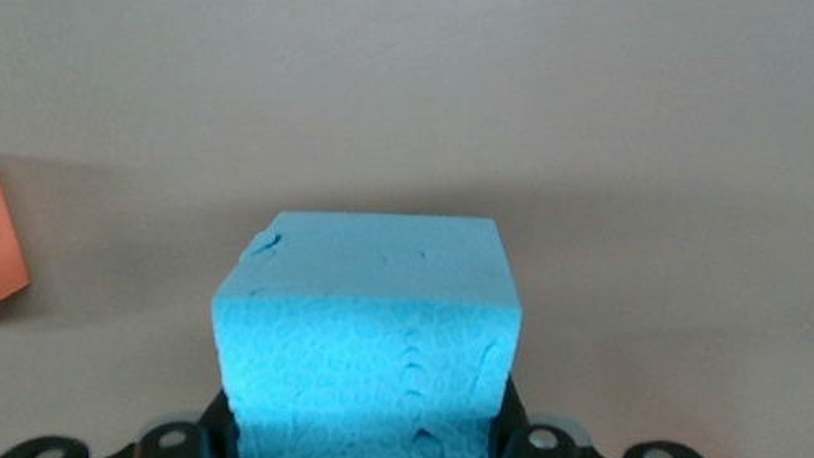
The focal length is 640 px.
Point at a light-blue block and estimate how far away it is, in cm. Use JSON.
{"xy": [367, 327], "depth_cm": 11.6}
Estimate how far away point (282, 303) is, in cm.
11.5
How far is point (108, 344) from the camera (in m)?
0.288
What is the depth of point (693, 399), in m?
0.293
